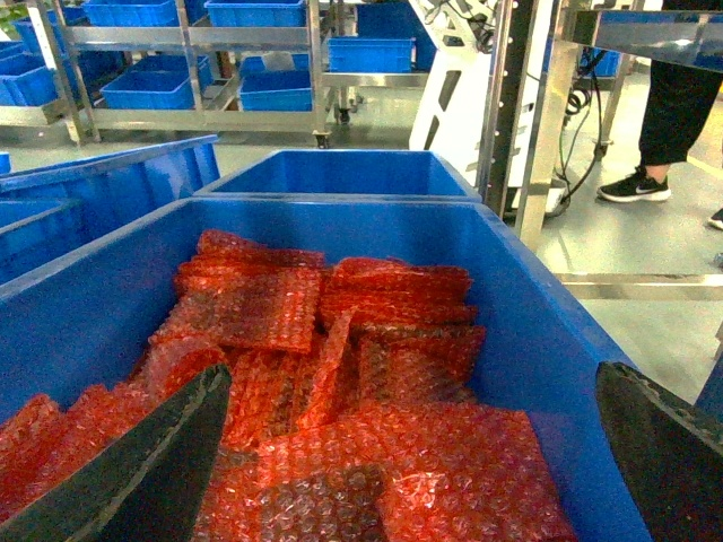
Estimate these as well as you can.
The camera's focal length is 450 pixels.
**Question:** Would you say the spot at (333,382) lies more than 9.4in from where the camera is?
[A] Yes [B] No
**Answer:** [A]

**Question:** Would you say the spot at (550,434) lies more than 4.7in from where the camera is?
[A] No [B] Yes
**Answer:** [B]

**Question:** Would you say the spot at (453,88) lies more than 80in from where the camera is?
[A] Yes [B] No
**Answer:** [B]

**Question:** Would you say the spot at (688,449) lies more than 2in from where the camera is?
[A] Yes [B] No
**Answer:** [A]

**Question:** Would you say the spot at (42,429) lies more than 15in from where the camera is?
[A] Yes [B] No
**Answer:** [B]

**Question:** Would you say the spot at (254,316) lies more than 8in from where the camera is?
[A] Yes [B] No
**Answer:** [A]

